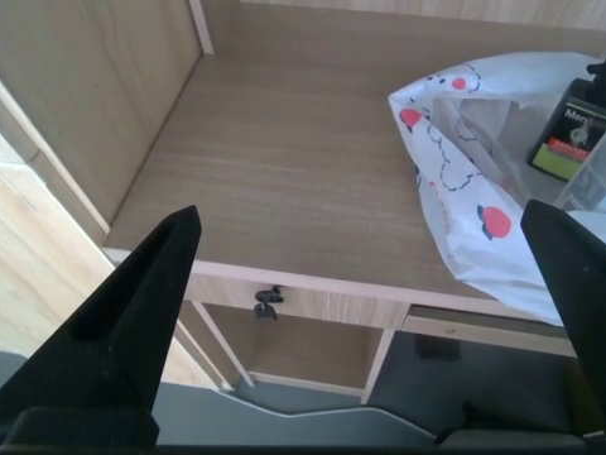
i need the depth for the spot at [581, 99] About 15.3 in from the camera.
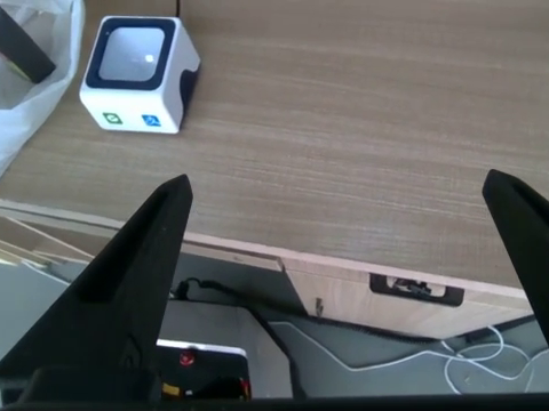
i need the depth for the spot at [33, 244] About 43.2 in from the camera.
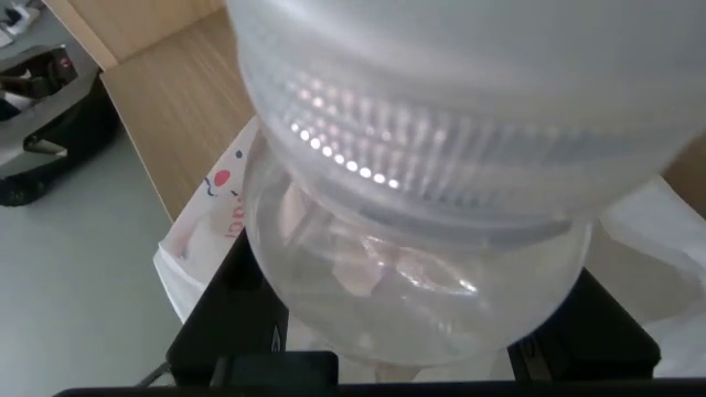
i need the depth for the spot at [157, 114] About 15.8 in from the camera.
